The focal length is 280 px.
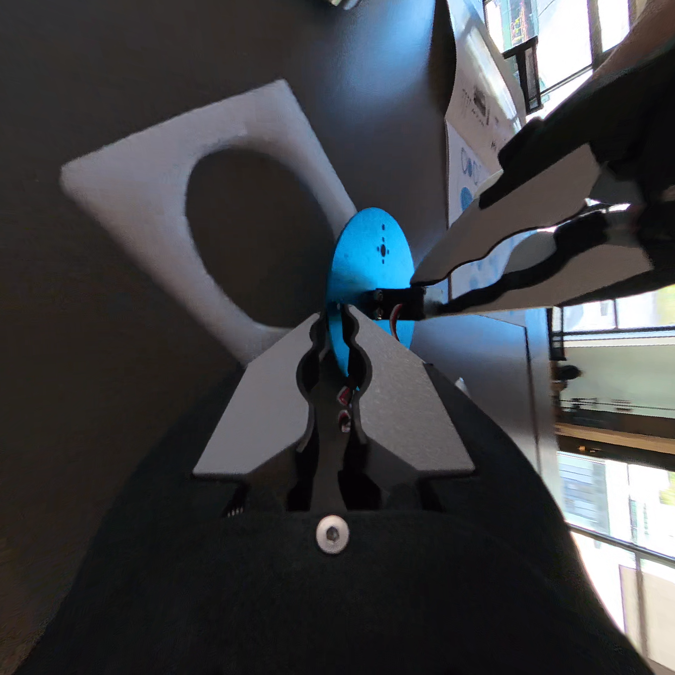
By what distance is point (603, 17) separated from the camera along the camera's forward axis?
2449 millimetres

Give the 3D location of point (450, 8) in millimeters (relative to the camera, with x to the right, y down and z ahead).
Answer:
(126, -366, 316)

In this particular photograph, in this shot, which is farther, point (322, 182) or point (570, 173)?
point (322, 182)

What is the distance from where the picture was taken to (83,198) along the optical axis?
9.9cm

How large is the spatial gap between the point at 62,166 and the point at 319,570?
0.141m

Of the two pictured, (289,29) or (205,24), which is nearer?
(205,24)

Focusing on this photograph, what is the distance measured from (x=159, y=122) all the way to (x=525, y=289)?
0.191 m

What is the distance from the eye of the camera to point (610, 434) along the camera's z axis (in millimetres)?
2625

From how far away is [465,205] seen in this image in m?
0.333

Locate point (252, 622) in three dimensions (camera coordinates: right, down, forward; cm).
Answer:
(-1.2, 4.1, 4.1)

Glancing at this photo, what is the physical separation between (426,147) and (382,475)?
1.031 feet

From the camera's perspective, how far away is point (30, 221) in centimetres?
9.0

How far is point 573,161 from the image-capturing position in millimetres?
111

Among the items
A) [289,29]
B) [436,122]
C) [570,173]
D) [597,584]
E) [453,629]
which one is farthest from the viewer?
[597,584]

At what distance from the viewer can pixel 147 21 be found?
117mm

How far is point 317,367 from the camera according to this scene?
0.351ft

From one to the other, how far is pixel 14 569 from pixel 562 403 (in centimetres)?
391.9

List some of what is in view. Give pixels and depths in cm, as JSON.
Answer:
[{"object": "servo", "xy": [400, 301], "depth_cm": 17.0}, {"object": "open booklet", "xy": [463, 175], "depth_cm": 33.1}]
